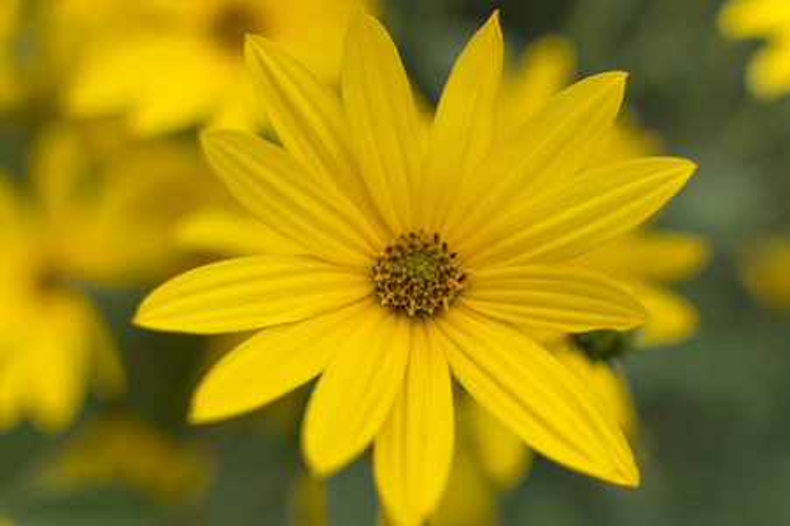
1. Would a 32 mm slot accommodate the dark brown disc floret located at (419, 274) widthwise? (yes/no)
Yes
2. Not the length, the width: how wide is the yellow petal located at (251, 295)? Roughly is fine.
11 mm
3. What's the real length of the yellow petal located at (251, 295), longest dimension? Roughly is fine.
Best guess, 36 mm.
